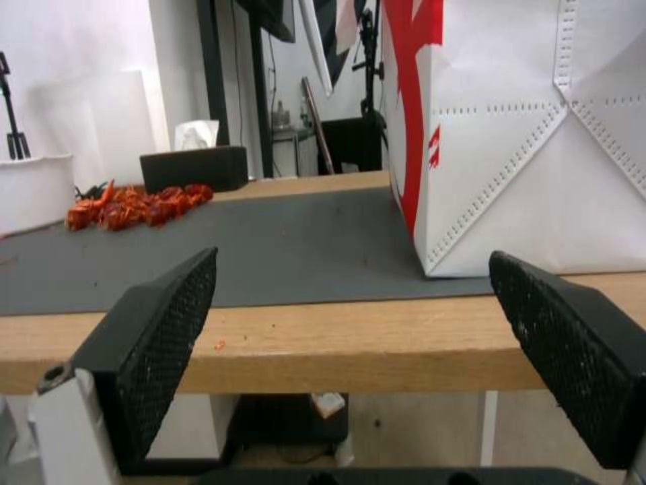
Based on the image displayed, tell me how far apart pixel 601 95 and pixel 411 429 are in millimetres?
1154

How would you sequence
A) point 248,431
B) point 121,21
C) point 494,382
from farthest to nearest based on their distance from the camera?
point 248,431 → point 121,21 → point 494,382

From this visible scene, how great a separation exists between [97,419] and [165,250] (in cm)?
37.0

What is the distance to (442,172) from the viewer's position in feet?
0.78

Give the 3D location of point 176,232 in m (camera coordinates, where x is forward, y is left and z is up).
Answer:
(0.472, 0.215, 0.012)

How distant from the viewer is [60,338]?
241mm

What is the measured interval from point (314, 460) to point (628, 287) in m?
1.09

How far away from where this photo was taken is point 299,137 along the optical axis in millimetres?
1994

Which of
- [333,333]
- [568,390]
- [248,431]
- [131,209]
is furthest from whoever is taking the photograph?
[248,431]

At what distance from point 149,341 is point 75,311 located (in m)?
0.26

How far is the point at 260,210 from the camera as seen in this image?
54.7cm

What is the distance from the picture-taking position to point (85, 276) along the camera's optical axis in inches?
13.63

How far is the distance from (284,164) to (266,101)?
17.19 inches

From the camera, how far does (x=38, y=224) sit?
22.46 inches

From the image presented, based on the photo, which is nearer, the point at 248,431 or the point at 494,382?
the point at 494,382

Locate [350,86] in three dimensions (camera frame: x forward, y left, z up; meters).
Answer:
(2.794, -0.220, 1.011)

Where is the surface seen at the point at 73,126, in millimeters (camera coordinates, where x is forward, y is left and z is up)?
(863, 673, 235)

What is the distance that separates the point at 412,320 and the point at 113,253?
0.38m

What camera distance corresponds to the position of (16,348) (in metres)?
0.23

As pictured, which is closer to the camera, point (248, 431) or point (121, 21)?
point (121, 21)

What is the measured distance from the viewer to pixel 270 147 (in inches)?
60.33

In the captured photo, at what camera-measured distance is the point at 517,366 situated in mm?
179

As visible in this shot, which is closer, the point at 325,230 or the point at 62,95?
the point at 325,230
